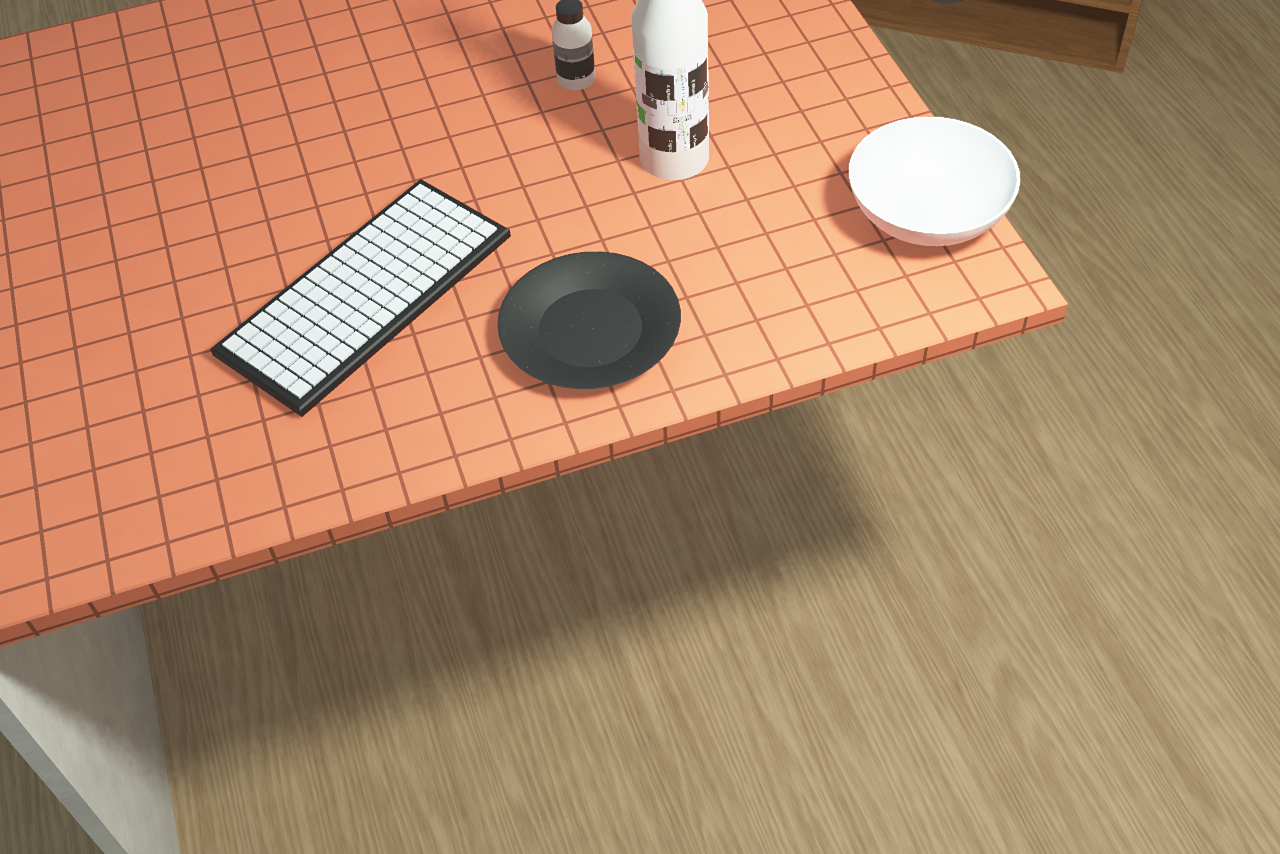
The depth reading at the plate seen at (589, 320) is 1.50 m.
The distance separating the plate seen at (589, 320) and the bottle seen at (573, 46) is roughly 0.36 m.
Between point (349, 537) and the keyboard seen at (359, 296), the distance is 0.27 m.
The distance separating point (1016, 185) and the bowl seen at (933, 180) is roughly 0.11 m.
